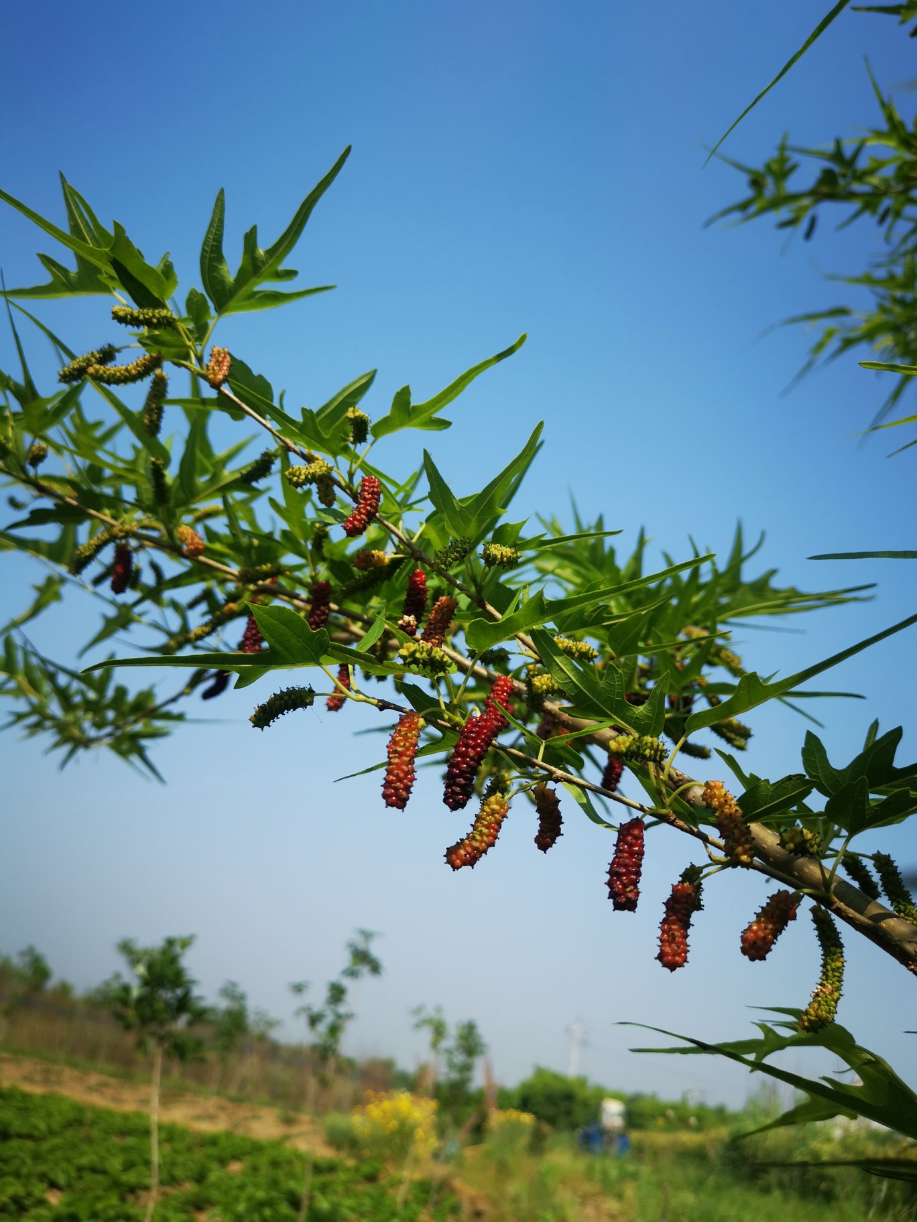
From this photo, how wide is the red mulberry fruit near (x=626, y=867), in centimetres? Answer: 0.8
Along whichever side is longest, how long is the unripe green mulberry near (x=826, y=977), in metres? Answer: 0.031
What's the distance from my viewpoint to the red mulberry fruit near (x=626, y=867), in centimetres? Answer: 24.6
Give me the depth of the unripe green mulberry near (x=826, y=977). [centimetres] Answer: 24.8
